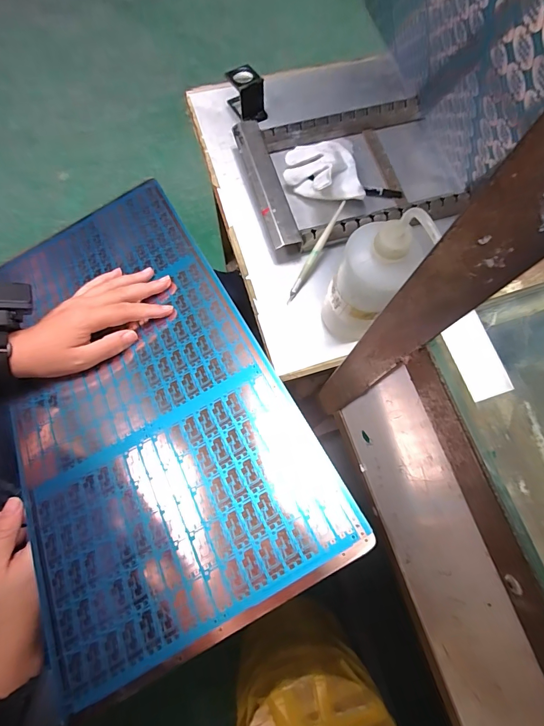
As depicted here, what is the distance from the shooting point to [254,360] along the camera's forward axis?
345mm

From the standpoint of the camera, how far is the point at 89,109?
1156 mm

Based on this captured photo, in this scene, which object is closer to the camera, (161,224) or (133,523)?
(133,523)

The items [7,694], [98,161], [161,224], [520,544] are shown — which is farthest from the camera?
[98,161]

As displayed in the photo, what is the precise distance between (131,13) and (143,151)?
0.530 metres

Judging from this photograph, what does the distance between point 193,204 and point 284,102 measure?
59.8cm

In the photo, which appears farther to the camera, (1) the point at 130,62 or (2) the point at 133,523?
(1) the point at 130,62

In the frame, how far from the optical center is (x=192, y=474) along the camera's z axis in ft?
1.021

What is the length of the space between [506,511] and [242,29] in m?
1.691

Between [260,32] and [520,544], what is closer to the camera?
[520,544]

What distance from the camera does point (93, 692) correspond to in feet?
0.847

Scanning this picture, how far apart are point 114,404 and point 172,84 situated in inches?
53.21

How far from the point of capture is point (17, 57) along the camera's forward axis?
120.9 cm

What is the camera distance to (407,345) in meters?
0.168

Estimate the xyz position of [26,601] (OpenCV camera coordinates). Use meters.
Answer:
(-0.195, 0.190, 0.296)

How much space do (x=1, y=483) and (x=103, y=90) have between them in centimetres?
128.2

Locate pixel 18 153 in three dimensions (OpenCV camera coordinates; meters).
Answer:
(-0.774, -0.637, 1.131)

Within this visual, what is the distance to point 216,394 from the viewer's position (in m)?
0.338

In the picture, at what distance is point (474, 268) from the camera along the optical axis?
11.2 centimetres

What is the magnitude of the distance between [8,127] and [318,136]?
1.164 meters

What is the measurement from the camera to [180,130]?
113.4cm

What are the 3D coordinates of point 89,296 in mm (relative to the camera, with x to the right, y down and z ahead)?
(-185, -67, 379)

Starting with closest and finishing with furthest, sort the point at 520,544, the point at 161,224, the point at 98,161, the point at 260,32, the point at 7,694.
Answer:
the point at 520,544 < the point at 7,694 < the point at 161,224 < the point at 98,161 < the point at 260,32
